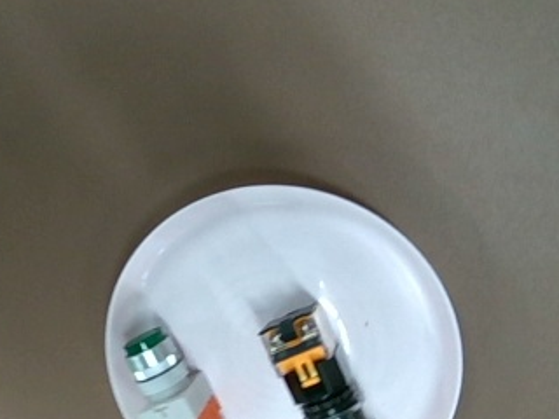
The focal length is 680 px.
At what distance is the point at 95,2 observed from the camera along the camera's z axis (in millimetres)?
347

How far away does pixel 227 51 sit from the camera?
0.344 metres

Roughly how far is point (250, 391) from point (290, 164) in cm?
12.7

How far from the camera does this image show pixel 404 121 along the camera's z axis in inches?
13.38

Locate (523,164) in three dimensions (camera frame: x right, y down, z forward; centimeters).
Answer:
(11.4, -2.1, 33.7)

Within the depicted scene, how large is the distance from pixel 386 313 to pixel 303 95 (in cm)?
11.9

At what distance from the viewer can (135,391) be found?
36.1 cm

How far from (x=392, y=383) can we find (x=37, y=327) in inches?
8.00

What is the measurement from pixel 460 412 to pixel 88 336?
20.8 centimetres

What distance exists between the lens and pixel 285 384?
336 mm

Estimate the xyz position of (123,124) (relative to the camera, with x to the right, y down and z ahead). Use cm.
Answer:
(-8.4, -4.5, 35.7)

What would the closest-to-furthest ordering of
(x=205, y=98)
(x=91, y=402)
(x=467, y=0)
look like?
(x=467, y=0)
(x=205, y=98)
(x=91, y=402)

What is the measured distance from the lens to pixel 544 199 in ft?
1.109

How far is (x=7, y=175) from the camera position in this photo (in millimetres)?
369

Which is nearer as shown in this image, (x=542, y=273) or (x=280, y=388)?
(x=542, y=273)

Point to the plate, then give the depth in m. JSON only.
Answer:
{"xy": [407, 308], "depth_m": 0.349}

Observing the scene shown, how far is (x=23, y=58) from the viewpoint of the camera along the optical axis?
35.7 centimetres

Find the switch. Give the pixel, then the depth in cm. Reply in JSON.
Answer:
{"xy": [311, 376], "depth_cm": 32.8}

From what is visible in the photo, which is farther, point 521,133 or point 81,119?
point 81,119
